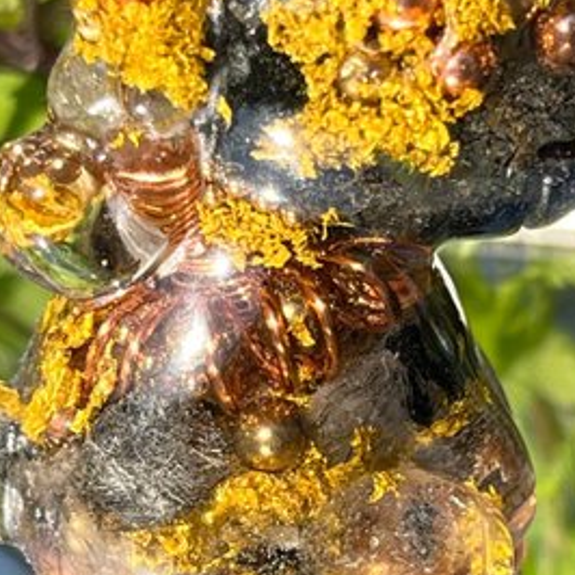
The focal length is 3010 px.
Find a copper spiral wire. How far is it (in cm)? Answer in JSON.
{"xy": [253, 323], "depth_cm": 19.4}
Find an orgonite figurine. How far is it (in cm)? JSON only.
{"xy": [277, 195], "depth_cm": 18.9}
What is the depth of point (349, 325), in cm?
19.7
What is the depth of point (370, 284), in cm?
19.8
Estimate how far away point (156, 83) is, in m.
0.190
